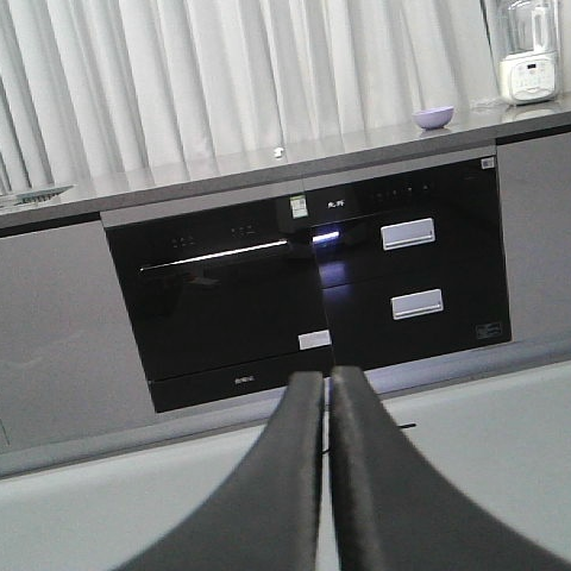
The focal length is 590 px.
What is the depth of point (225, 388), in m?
1.867
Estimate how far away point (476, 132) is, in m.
1.720
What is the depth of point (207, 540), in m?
0.063
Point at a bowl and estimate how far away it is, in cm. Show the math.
Location: (434, 118)
Endpoints: (416, 121), (452, 115)
Apparent span = sqrt((452 - 416)^2 + (121 - 115)^2) = 36 px
Real span: about 11.3 cm
Depth = focal length * real span / apparent span = 590 * 11.3 / 36 = 185.2 cm
